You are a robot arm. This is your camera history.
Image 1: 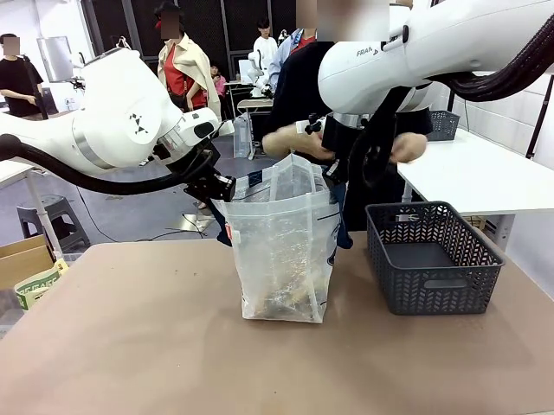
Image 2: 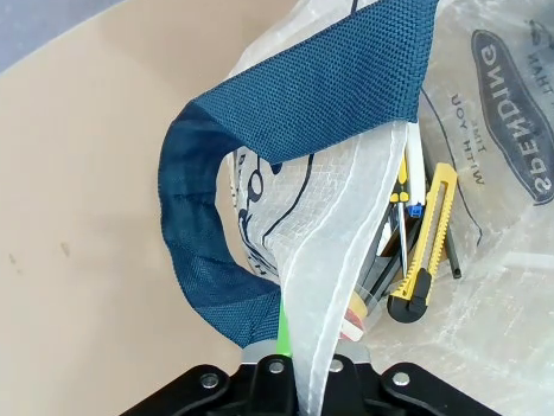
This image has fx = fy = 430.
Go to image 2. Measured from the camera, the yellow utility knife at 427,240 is 32.8cm away.
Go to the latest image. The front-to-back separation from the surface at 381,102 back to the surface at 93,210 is 24.7cm.
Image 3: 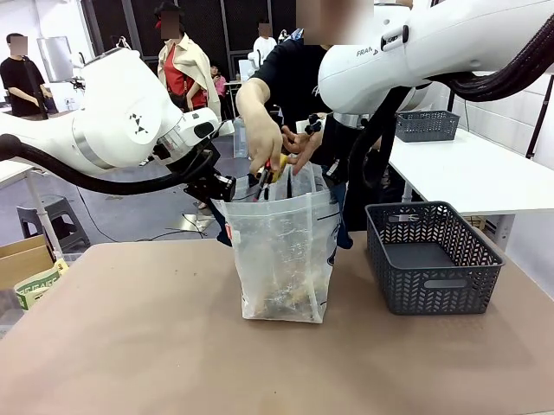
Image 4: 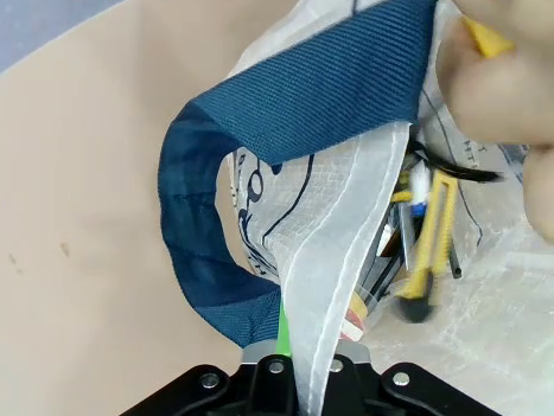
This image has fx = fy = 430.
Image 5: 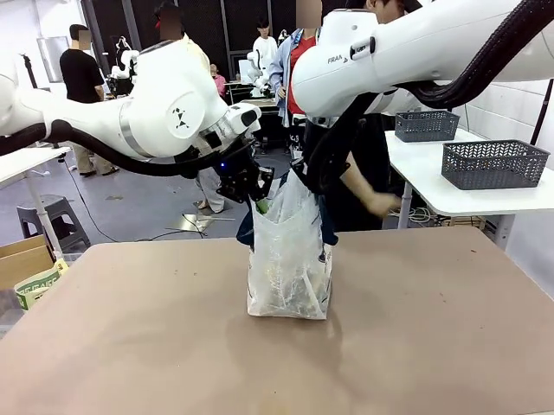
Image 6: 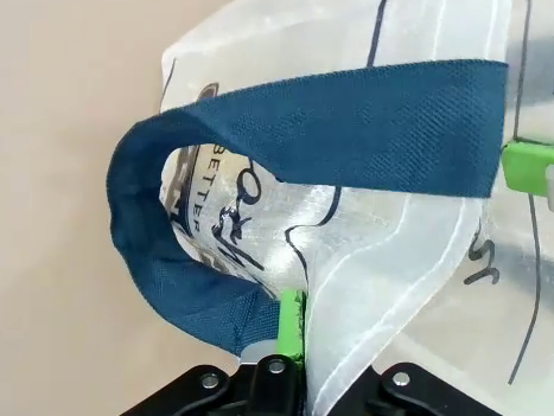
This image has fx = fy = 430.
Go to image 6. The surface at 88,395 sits 35.2cm from the camera.
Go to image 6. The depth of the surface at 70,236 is 34.2cm.
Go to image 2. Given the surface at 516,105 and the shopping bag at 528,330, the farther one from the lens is the surface at 516,105.
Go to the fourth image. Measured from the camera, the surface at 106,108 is 36.7cm away.
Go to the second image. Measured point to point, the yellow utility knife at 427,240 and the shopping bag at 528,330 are 12.4cm apart.
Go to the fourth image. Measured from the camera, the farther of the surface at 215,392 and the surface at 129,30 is the surface at 129,30.
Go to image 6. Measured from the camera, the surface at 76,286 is 34.5cm away.
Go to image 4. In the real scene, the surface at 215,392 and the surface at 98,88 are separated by 34.3cm, point to point.
